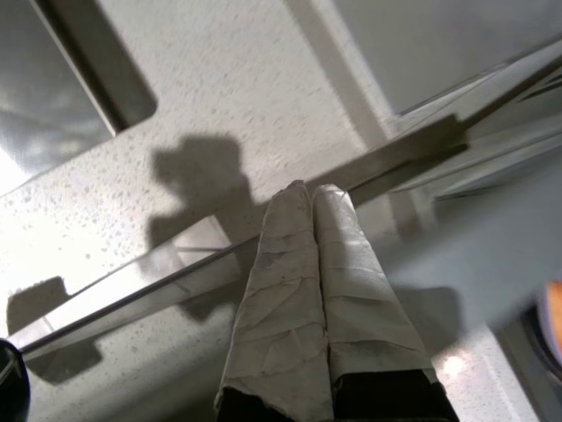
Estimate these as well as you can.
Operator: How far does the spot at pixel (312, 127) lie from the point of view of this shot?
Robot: 43.2cm
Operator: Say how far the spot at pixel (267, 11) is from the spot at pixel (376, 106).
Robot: 14.1cm
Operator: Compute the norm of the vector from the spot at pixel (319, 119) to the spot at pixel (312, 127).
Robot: 1.3cm
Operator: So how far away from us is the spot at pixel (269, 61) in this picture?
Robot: 42.5cm
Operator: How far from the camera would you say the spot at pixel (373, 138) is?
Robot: 45.8cm
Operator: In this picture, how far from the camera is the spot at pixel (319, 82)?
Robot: 44.1cm
